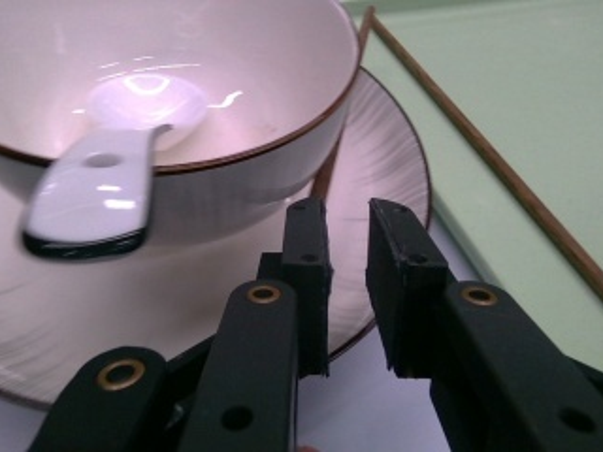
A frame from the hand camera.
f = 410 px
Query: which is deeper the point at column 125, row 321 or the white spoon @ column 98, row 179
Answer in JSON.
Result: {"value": "point at column 125, row 321"}
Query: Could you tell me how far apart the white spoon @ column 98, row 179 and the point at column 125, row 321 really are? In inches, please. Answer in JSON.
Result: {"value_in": 3.4}
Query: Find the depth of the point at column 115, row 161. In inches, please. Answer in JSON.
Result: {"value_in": 2.9}
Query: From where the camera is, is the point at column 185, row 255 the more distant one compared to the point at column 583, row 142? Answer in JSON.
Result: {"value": false}
